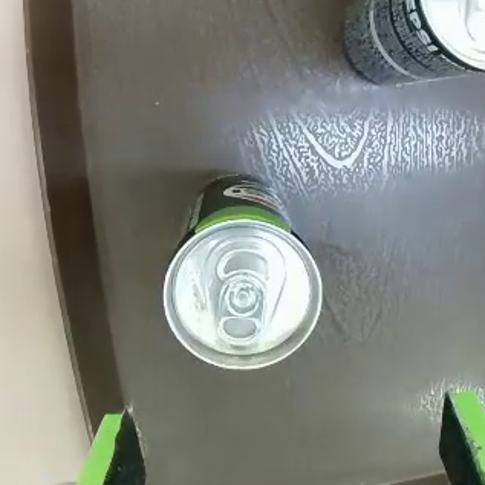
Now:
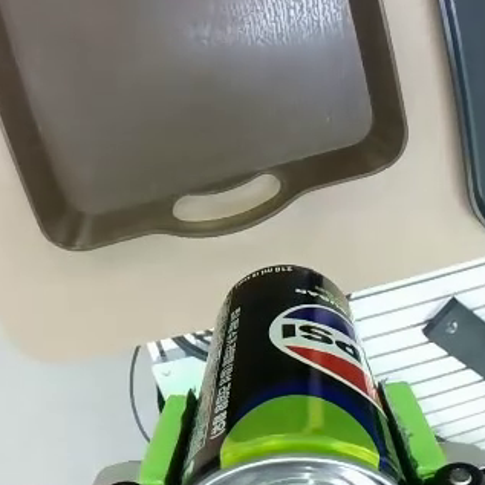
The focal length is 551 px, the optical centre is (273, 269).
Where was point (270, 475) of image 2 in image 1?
moved
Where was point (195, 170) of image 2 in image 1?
[307, 481]
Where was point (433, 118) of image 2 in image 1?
out of view
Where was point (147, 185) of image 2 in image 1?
out of view
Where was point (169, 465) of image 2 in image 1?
on the gripper
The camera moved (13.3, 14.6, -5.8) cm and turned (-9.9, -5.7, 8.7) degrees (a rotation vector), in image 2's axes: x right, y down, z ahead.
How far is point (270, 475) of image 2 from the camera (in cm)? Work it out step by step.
Match in image 1: it moved, so can't triangulate
Estimated depth ≈ 9.8 cm
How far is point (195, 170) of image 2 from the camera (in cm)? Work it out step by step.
Match in image 1: (307, 481)
Lens distortion: too large to triangulate
Estimated depth ≈ 41.3 cm
